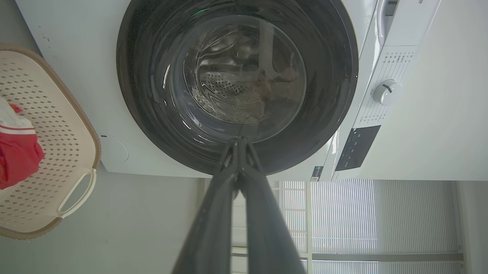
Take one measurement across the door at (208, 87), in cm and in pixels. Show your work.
True size ≈ 49.8 cm
Opposite edges: (120, 87), (355, 87)
Apparent size = 355 - 120 = 235 px
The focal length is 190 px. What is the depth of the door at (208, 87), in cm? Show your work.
Depth = focal length · true size / apparent size = 190 · 49.8 / 235 = 40.3 cm
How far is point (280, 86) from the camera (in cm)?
45.5
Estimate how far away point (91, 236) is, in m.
0.599
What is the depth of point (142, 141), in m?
0.538
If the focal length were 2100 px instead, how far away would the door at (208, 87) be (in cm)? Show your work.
Depth = focal length · true size / apparent size = 2100 · 49.8 / 235 = 445.0 cm
